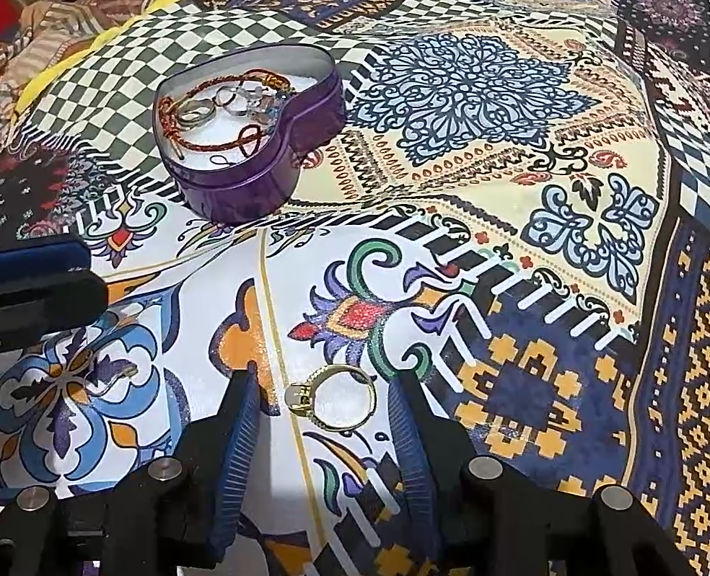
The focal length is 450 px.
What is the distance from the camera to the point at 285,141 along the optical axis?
18.9 cm

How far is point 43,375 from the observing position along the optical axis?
0.127 m

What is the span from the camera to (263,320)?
135mm

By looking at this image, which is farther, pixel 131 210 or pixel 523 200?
pixel 131 210

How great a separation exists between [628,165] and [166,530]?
0.659 ft

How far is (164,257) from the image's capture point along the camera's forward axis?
19.0cm

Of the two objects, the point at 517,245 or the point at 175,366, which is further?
the point at 517,245

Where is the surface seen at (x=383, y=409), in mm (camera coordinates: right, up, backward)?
(8, -33, -119)

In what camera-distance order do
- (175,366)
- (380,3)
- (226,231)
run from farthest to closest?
(380,3)
(226,231)
(175,366)

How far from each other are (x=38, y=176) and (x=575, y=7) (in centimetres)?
52.3

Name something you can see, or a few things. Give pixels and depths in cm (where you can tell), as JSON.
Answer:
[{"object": "bed", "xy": [548, 203], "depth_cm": 15.3}, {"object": "gold ring", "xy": [335, 397]}, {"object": "heart tin", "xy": [254, 188], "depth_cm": 18.6}]

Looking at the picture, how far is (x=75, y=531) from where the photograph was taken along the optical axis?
6.0 cm

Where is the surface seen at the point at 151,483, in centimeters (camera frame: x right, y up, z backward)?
(-3.7, -3.6, -7.0)

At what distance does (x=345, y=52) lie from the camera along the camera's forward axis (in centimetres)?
24.9

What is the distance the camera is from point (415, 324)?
132mm

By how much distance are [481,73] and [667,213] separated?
0.440 ft

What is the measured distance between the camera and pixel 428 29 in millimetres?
290

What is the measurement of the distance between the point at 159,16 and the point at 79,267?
31.3 cm
